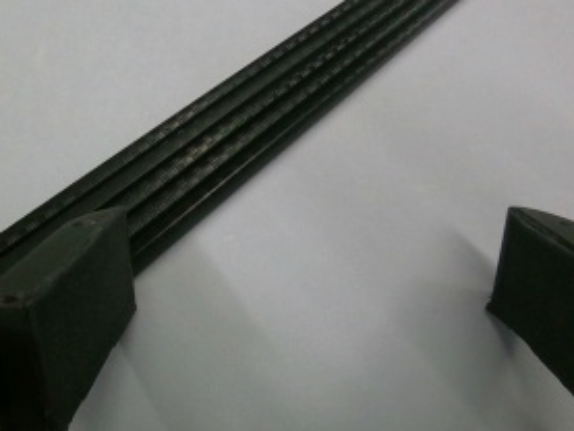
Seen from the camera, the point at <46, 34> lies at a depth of 14.0 centimetres.
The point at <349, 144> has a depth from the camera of 12.2 centimetres.
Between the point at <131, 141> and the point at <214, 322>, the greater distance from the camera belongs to the point at <131, 141>.
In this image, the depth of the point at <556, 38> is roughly 14.0 centimetres.
